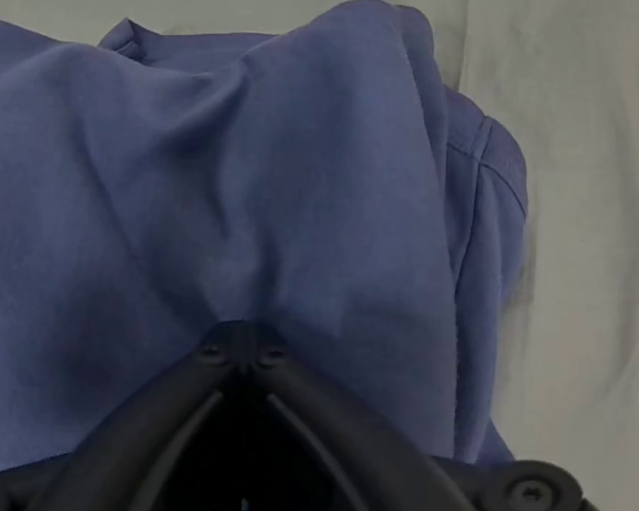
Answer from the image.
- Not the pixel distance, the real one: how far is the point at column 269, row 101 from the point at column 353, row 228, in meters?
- roughly 0.048 m
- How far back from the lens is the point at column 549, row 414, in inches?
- roughly 4.5 in
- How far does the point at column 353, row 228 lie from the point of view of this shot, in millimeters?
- roughly 111 mm
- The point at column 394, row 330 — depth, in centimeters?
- roughly 10.7 cm
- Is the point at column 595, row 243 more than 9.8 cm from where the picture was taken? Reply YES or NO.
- YES
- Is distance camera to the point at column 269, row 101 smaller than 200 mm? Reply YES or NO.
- YES
